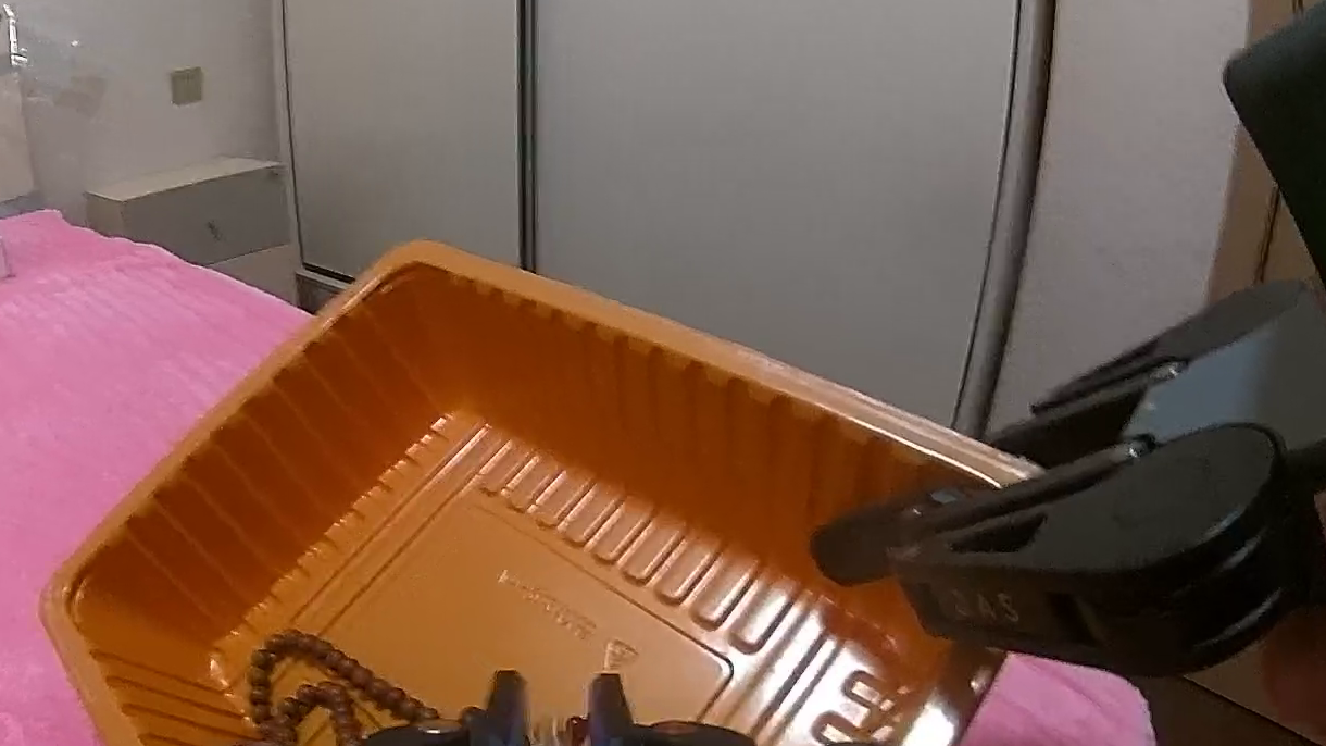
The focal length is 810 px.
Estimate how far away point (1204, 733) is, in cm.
84.4
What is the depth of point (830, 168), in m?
1.039
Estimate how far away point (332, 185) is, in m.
1.818
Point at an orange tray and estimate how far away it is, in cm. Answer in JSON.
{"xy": [484, 469], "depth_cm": 30.6}
